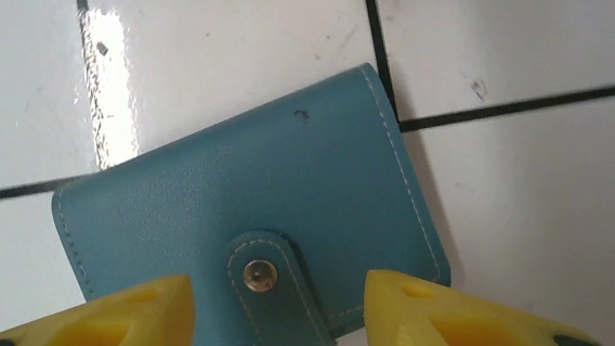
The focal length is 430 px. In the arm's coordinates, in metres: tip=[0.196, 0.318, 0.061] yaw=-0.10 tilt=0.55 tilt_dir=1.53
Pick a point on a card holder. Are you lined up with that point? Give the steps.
Card holder: at (247, 197)
Where the gripper would land: (280, 267)
Error right in the image ≈ -0.009 m
Error up in the image ≈ 0.019 m
Image right, in the arm's axes = (cos(yaw), sin(yaw)) = (cos(-0.10), sin(-0.10)) = (0.995, -0.100)
Image up, in the arm's axes = (-sin(yaw), cos(yaw)) = (0.100, 0.995)
Move = error right * image right + error up * image up = -0.009 * (0.995, -0.100) + 0.019 * (0.100, 0.995) = (-0.007, 0.020) m
Goal = tip + move = (0.196, 0.318) + (-0.007, 0.020) = (0.189, 0.338) m
Length of the move = sqrt((-0.007)^2 + 0.020^2) = 0.021 m
Lined up (within 0.02 m)? 0.021 >= 0.02, so no
